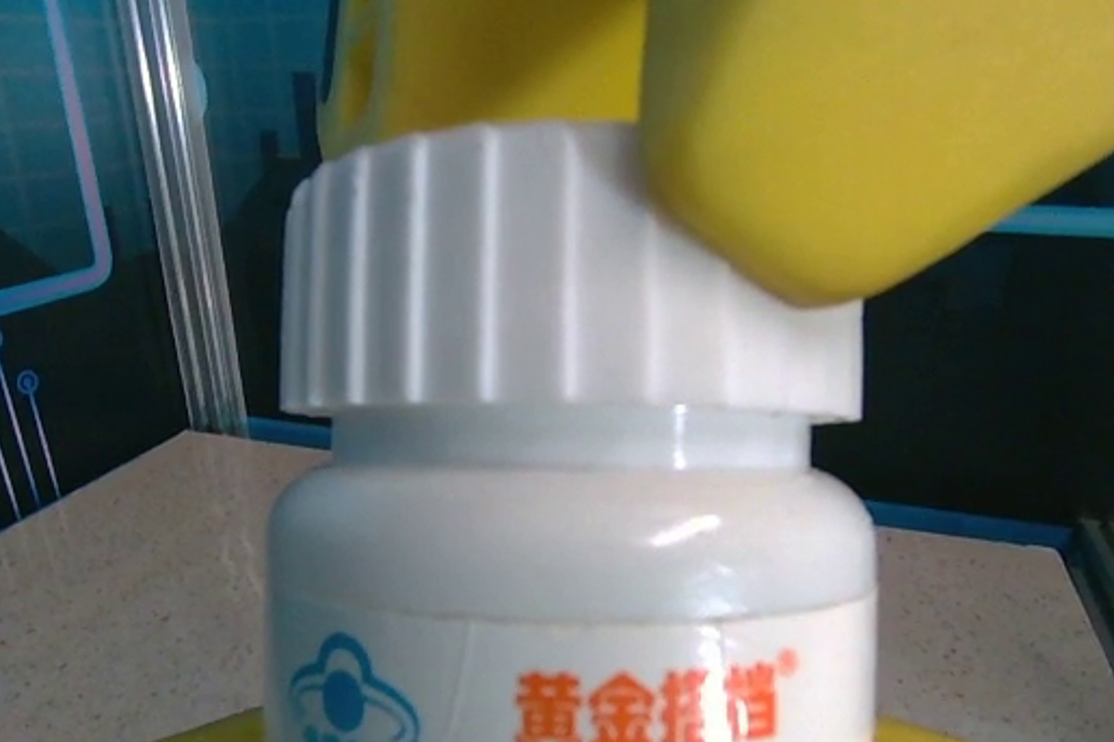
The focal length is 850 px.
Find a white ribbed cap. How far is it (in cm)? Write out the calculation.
Position in the image: (485, 265)
Edge pixels: (570, 403), (573, 124)
Apparent size = √((573 - 570)² + (403 - 124)²) = 279 px
Real size ≈ 1.6 cm
Distance from the camera = focal length · real size / apparent size = 850 · 1.6 / 279 = 4.9 cm
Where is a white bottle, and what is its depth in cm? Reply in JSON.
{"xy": [572, 665], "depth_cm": 4.7}
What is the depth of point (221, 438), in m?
0.744
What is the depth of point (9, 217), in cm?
59.8
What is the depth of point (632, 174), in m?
0.048
